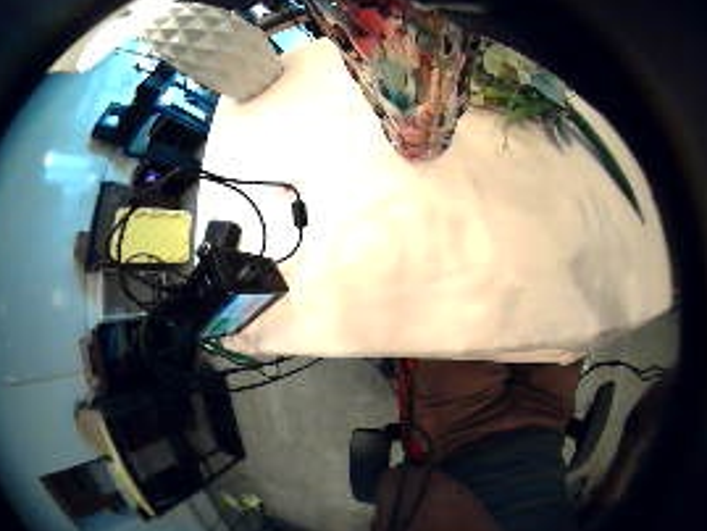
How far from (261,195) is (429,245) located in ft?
0.858

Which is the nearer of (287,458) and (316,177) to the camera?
(316,177)

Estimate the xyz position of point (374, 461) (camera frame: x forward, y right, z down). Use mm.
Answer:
(270, 68, 338)

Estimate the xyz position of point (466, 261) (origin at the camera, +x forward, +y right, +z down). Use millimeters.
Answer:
(204, 116, -6)

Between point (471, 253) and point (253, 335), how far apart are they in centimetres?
30.3

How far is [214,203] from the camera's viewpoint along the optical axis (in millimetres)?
349

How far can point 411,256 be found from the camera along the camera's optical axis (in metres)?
0.226

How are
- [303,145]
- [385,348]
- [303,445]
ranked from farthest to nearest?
[303,445], [303,145], [385,348]

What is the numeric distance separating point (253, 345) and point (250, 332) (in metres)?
0.021

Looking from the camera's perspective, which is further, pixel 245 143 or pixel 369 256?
pixel 245 143

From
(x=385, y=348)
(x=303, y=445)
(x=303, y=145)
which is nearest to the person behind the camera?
(x=385, y=348)

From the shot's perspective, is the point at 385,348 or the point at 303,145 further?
the point at 303,145

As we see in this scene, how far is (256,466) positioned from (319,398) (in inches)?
36.58

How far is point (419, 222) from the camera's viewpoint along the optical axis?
0.750ft

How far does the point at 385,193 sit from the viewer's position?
24.7cm

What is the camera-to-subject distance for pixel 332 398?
86.0 cm

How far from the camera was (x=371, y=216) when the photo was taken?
9.78 inches

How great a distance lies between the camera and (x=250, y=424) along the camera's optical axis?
96.5 centimetres

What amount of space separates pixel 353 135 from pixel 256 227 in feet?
0.671

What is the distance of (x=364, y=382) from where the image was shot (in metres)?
0.834

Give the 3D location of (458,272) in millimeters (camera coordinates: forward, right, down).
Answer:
(206, 108, 4)

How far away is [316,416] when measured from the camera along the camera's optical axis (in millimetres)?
865

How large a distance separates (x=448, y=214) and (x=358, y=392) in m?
0.873
